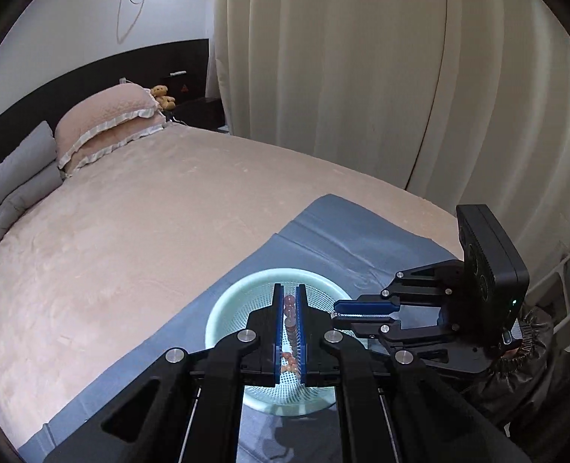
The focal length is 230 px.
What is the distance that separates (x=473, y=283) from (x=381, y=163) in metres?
1.088

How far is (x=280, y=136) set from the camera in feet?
4.625

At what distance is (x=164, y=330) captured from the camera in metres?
0.319

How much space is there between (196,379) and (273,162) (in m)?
0.752

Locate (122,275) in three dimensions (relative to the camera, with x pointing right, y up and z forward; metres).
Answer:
(-0.338, -0.091, 0.388)

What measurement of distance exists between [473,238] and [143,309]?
46.4cm

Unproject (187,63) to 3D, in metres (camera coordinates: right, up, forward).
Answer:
(-0.762, 1.312, 1.328)

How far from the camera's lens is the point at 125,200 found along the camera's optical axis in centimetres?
58.3

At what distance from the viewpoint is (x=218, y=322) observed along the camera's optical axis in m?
0.271

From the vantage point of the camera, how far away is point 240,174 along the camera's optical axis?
0.685 metres

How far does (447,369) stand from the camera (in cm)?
10.7

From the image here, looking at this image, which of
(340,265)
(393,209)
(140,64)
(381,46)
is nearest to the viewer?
(340,265)

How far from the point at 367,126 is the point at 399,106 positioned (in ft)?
0.673

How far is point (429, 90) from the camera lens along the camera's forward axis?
0.722 m

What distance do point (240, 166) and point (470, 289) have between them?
706 millimetres

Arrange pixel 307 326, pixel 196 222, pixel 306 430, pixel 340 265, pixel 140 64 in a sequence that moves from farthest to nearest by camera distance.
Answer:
pixel 140 64 → pixel 196 222 → pixel 340 265 → pixel 306 430 → pixel 307 326

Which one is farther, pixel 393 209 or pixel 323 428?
pixel 393 209

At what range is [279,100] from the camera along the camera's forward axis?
124.8cm

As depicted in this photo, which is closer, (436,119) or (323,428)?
(323,428)

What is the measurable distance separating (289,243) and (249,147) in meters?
0.546

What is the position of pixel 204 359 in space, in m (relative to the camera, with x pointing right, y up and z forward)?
(-0.029, -0.045, 0.069)

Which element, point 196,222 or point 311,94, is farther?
point 311,94

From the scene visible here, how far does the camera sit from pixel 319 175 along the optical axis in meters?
0.701
